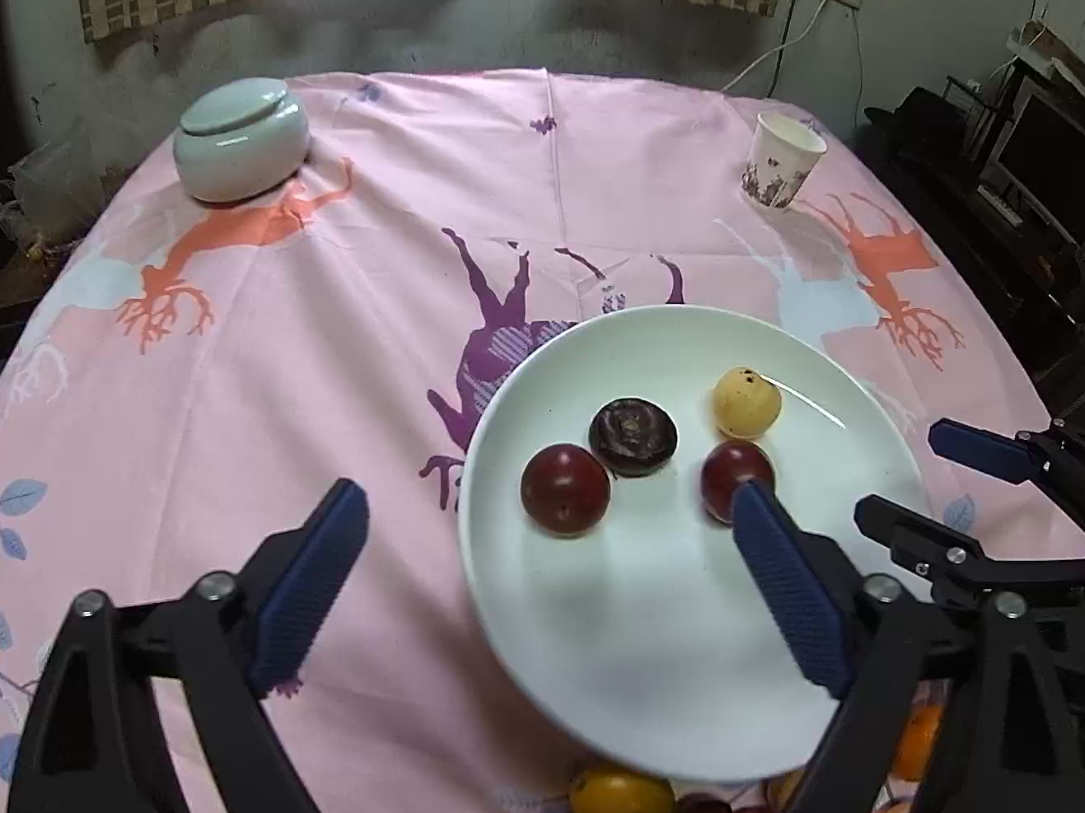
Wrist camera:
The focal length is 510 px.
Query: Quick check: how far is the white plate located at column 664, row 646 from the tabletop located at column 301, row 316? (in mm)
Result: Roughly 283 millimeters in a straight line.
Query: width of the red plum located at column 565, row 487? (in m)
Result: 0.041 meters, roughly.
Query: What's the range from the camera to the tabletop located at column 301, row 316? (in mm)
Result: It's 302 millimeters away.
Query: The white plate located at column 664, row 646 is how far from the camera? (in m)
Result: 0.194 meters or so.
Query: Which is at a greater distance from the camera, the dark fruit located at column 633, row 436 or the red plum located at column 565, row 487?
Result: The dark fruit is further away.
